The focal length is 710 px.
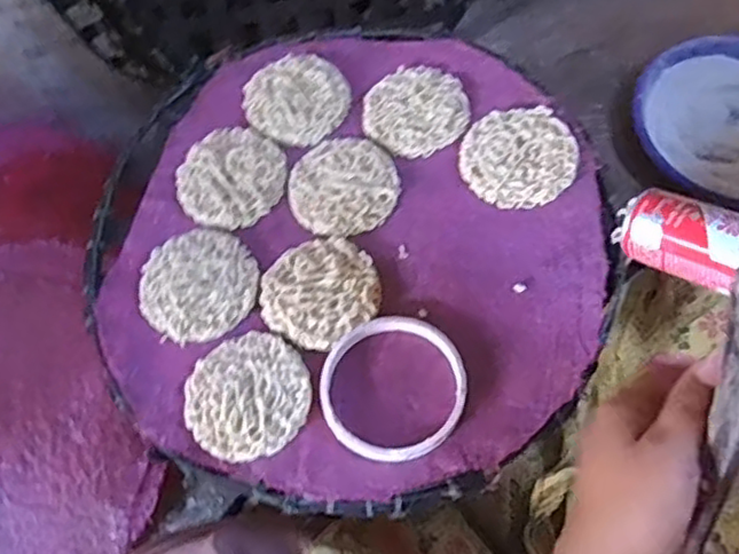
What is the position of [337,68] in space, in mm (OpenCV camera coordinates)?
(-25, -160, 543)

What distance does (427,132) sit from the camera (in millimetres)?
513

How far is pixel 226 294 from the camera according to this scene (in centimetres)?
46.6

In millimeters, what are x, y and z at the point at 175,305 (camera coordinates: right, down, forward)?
(-126, 18, 461)

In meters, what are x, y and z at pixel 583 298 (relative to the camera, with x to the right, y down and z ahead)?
(0.137, 0.014, 0.454)

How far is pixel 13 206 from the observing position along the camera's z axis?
723 millimetres

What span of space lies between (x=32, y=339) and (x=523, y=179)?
1.558 ft

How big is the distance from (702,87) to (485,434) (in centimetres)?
53.8

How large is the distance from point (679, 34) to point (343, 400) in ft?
2.383

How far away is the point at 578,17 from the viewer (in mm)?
874

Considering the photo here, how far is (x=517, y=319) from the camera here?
17.88 inches

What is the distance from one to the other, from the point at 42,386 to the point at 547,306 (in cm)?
45.9

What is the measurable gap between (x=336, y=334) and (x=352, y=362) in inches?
0.80

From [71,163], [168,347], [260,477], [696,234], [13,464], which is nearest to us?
[696,234]

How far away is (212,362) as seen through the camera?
0.448 metres

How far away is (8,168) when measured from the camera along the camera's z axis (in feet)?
2.419

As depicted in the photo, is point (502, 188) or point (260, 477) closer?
point (260, 477)

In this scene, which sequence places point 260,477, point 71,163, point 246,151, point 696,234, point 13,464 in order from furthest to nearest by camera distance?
point 71,163 > point 13,464 > point 246,151 > point 260,477 > point 696,234

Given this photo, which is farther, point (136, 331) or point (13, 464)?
point (13, 464)

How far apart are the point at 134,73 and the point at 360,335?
1.400 ft

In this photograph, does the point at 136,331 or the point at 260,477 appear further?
the point at 136,331

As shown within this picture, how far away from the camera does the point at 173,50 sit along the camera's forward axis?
687 millimetres

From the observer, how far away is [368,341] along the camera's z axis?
45.2 centimetres
